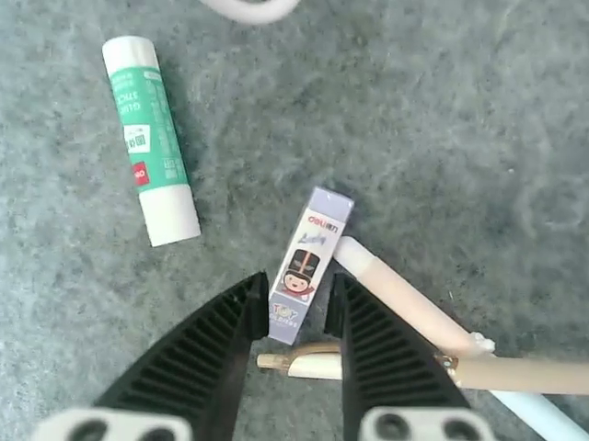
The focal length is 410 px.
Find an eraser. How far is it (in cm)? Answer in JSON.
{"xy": [311, 242], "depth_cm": 15.2}
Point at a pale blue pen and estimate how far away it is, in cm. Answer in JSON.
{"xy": [538, 415], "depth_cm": 15.5}
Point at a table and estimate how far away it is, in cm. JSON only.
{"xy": [479, 138], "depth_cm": 15.8}
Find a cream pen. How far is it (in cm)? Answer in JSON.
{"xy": [396, 293], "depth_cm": 15.7}
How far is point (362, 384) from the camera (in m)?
0.088
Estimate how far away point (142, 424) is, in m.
0.075
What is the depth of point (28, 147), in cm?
18.4
